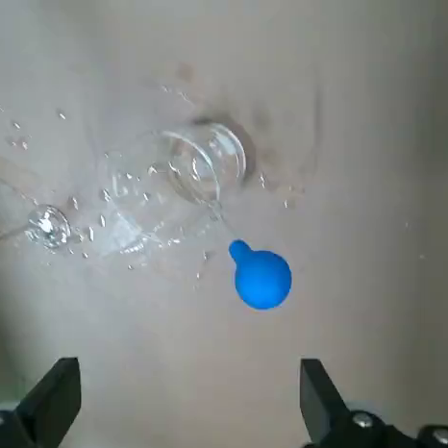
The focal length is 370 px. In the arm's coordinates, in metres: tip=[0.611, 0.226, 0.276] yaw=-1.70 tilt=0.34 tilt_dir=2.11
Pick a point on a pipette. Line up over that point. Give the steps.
Pipette: pixel (262, 279)
Spot straight below the gripper: (232, 286)
Offset right in the picture ≈ 0.019 m
Offset up in the picture ≈ 0.010 m
Picture right, in the arm's axes = (cos(yaw), sin(yaw)) = (cos(-1.70), sin(-1.70)) = (-0.129, -0.992)
Picture up, in the arm's axes = (-sin(yaw), cos(yaw)) = (0.992, -0.129)
Move = offset right * picture right + offset up * picture up = 0.019 * (-0.129, -0.992) + 0.010 * (0.992, -0.129) = (0.007, -0.020) m
New position = tip + move = (0.611, 0.226) + (0.007, -0.020) = (0.618, 0.206) m
Length of the move = sqrt(0.007^2 + (-0.020)^2) = 0.021 m
Lined up already (within 0.02 m)? 0.021 >= 0.02, so no
